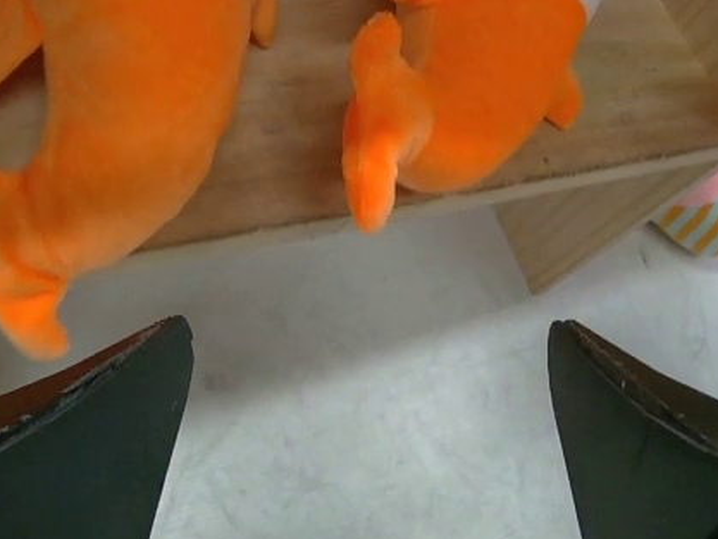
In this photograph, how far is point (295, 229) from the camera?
23.7 cm

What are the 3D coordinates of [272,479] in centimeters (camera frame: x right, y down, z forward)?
(-5.1, 12.4, 40.7)

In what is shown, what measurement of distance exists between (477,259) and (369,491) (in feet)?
0.644

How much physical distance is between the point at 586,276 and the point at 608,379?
0.470 meters

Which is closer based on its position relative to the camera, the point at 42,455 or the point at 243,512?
the point at 42,455

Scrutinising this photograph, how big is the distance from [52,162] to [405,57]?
0.374ft

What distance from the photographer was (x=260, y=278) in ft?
1.500

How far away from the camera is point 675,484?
8.0 centimetres

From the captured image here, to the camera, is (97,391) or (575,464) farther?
(575,464)

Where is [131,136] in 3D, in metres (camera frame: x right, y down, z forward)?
(-0.061, -0.036, 0.183)

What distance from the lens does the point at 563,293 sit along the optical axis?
0.536 meters

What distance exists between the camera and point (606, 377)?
105mm

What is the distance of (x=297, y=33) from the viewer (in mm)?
269

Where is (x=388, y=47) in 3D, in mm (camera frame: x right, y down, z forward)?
(9, -65, 195)

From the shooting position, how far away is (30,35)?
0.187 meters

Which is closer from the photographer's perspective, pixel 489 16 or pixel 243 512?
pixel 489 16

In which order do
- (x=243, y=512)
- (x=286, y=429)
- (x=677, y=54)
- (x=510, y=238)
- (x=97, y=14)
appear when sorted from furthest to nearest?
(x=510, y=238) > (x=286, y=429) > (x=243, y=512) > (x=677, y=54) > (x=97, y=14)

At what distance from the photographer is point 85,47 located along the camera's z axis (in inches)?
7.11

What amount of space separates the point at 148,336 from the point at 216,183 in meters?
0.108

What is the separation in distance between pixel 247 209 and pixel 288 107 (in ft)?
0.157

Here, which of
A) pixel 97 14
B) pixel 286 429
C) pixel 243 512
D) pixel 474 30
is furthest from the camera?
pixel 286 429

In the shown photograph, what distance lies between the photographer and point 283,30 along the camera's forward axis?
268 mm

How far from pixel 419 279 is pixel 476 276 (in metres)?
0.048
